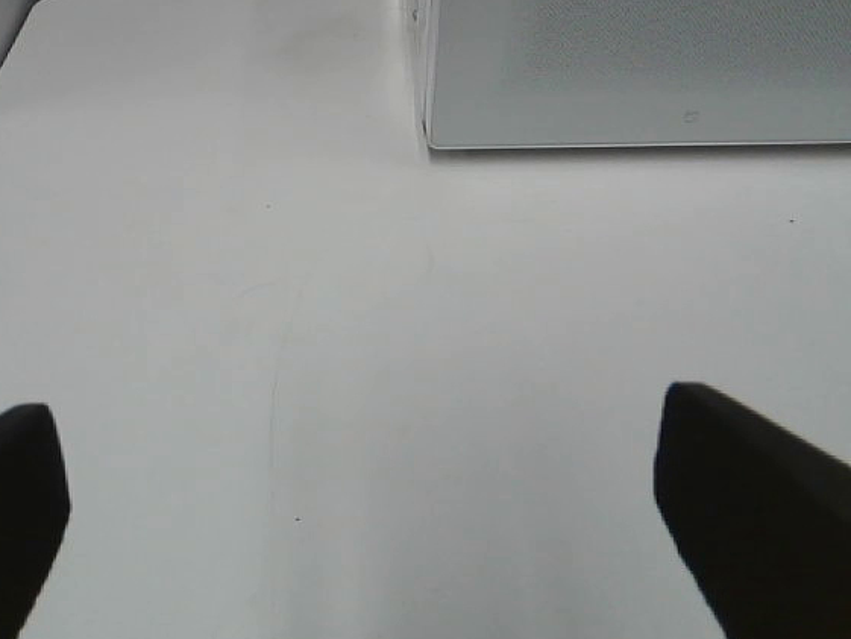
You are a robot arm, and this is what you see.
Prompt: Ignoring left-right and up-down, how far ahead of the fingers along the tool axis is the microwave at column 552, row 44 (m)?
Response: approx. 0.385m

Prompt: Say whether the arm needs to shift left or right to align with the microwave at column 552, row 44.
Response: right

